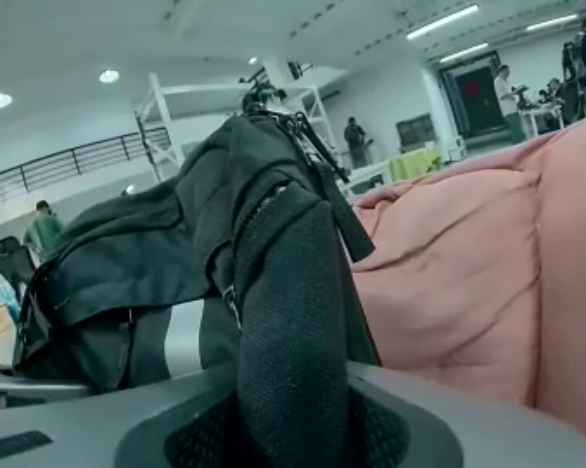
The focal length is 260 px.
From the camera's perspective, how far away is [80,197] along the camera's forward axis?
20.810ft

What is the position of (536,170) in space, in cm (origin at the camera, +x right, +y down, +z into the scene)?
(25.8, -6.8, 21.2)

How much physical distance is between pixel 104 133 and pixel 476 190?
28.717ft

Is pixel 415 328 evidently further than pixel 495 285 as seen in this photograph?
Yes

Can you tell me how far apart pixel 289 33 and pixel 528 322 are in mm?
4223

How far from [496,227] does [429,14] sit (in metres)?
5.266

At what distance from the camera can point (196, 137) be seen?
6.457 feet

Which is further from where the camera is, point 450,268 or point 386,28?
point 386,28

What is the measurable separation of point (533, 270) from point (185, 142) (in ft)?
6.964

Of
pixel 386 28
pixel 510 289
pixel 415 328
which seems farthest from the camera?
pixel 386 28

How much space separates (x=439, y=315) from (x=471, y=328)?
36 millimetres

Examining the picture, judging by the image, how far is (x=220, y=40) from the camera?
2.705 m

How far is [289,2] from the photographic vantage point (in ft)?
8.197

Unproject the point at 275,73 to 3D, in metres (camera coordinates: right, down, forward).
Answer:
(-0.248, -2.252, 3.319)

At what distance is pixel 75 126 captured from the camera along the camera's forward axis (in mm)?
5709

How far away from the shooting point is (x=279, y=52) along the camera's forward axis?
3391 mm

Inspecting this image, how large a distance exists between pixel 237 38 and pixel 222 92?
1.390 metres

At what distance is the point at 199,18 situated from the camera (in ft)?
7.515

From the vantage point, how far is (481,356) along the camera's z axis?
8.86 inches

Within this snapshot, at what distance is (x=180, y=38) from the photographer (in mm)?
2383

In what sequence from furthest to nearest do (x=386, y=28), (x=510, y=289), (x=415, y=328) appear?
(x=386, y=28) > (x=415, y=328) > (x=510, y=289)

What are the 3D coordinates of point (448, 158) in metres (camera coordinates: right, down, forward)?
(3.311, -1.628, 4.959)

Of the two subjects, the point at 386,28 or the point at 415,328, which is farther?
the point at 386,28
